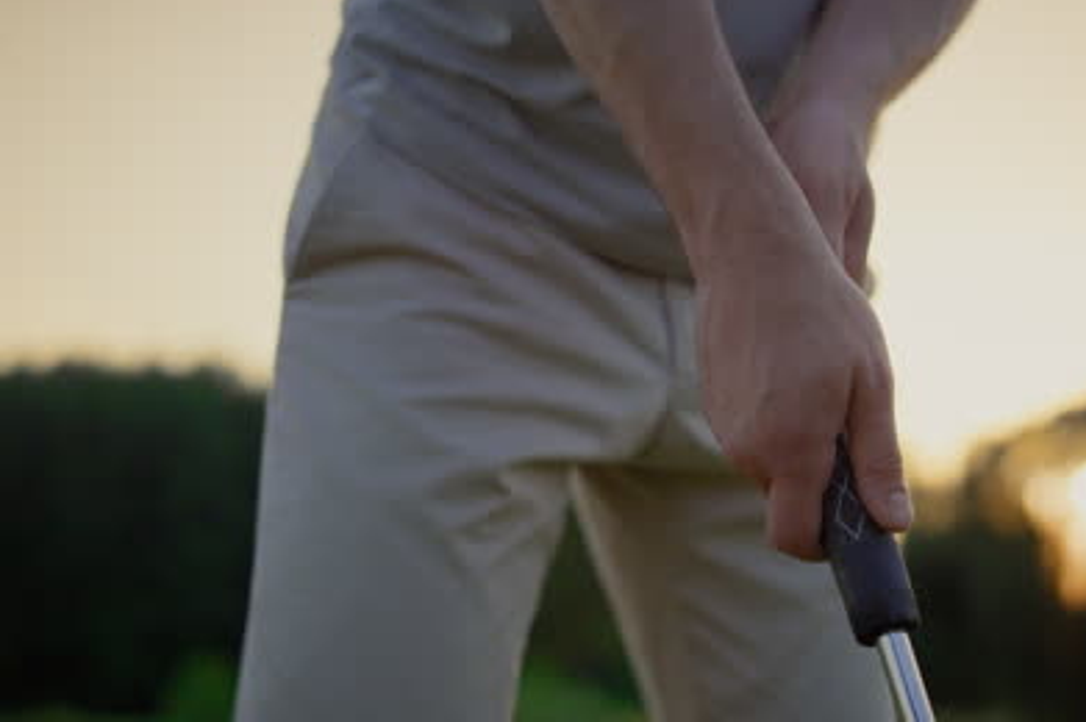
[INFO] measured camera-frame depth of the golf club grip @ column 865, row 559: 1.06 m
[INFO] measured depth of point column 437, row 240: 1.24 m
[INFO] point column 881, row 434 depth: 1.05 m
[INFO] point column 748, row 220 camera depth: 1.06 m
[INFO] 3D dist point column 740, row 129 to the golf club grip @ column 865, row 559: 0.19 m
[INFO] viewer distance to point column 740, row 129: 1.08 m
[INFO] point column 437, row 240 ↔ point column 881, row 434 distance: 0.29 m
